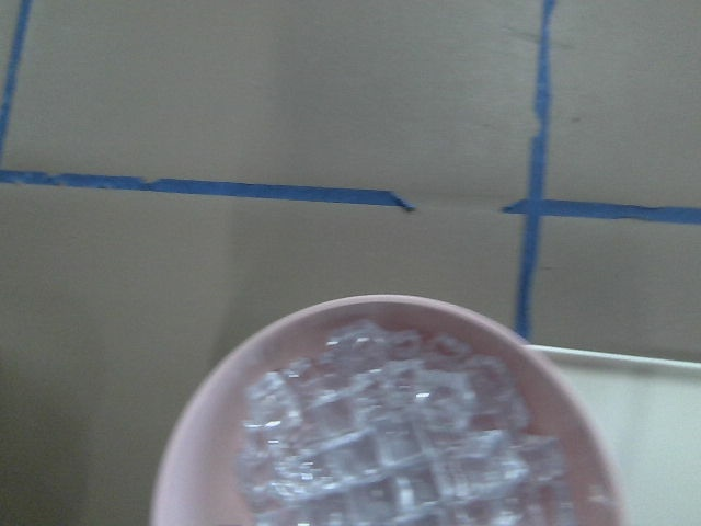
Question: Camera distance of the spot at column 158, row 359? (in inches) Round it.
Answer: Roughly 14 in

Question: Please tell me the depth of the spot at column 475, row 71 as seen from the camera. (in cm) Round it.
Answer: Roughly 34 cm

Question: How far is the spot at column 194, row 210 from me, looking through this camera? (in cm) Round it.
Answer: Roughly 36 cm

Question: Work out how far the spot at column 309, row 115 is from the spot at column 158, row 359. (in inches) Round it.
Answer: Roughly 8 in

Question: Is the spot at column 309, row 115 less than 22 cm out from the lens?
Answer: Nope

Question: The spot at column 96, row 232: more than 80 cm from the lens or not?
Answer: Nope

